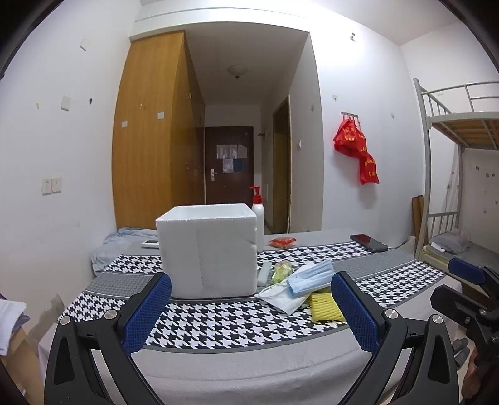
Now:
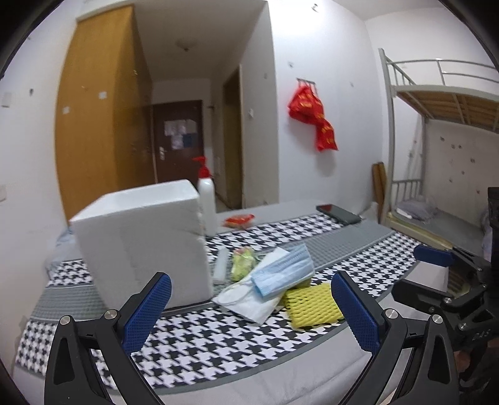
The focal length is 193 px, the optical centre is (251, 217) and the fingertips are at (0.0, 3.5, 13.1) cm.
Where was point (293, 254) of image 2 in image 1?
[320, 265]
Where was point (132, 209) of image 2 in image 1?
[204, 219]
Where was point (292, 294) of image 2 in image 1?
[315, 296]
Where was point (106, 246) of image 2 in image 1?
[182, 243]
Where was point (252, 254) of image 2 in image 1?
[290, 266]
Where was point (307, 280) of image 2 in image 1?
[329, 287]
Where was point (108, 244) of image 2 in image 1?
[184, 242]
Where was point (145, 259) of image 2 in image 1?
[210, 257]
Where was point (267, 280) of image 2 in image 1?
[298, 283]
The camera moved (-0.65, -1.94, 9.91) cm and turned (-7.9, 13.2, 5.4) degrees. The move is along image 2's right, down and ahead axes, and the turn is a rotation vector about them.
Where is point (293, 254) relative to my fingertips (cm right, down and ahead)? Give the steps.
In image 1: (320, 265)
Lens distortion: too large to triangulate
Estimated depth ≈ 27.0 cm
Right of the camera ≈ 6.0 cm
Down from the camera ≈ 5.3 cm
From the fingertips = (right, down, depth) - fingertips = (6.0, 5.3, 27.0) - (0.0, 3.5, 13.1) = (6.0, 1.8, 13.9) cm
Between the fingers? no
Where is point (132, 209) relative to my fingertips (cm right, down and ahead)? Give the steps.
In image 1: (204, 219)
Lens distortion: too large to triangulate
Estimated depth ≈ 18.8 cm
Right of the camera ≈ -13.5 cm
Down from the camera ≈ -0.8 cm
From the fingertips = (right, down, depth) - fingertips = (-13.5, -0.8, 18.8) - (0.0, 3.5, 13.1) = (-13.5, -4.3, 5.7) cm
Between the fingers? no
